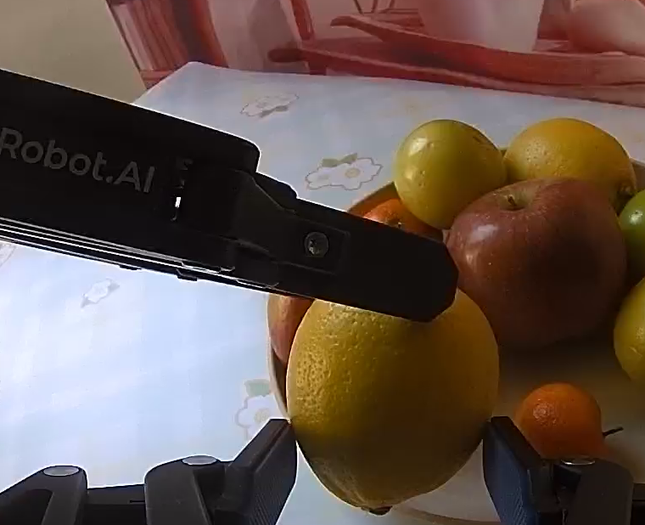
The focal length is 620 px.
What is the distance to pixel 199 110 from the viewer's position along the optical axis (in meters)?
0.519

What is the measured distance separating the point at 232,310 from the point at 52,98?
0.243 metres

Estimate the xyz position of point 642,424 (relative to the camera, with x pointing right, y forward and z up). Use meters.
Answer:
(0.109, 0.193, -0.055)

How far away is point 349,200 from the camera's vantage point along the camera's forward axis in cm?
35.4

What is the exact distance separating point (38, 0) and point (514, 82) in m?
0.777

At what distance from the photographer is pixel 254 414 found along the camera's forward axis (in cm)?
26.2

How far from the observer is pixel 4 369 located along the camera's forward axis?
1.111 ft

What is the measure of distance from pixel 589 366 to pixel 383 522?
0.095m

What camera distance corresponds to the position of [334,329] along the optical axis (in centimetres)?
13.4

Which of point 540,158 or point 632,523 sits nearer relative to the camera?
point 632,523

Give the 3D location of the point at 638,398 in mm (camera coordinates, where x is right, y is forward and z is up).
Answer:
(111, 201, -48)

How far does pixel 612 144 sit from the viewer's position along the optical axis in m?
0.239

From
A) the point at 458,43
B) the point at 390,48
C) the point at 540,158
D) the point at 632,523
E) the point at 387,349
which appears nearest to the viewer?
the point at 632,523

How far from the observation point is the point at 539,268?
197mm

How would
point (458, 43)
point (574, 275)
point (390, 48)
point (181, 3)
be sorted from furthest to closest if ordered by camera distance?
point (181, 3) > point (390, 48) > point (458, 43) > point (574, 275)

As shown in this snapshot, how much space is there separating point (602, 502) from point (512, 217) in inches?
5.51

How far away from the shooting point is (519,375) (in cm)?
22.7

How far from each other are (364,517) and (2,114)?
18.3 centimetres

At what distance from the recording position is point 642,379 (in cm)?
18.6

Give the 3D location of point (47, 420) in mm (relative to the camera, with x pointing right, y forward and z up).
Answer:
(-142, 296, -79)

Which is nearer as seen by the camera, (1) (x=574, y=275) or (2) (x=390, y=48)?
(1) (x=574, y=275)

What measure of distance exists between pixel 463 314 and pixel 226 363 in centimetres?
17.3

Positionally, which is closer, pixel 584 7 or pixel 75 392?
pixel 75 392
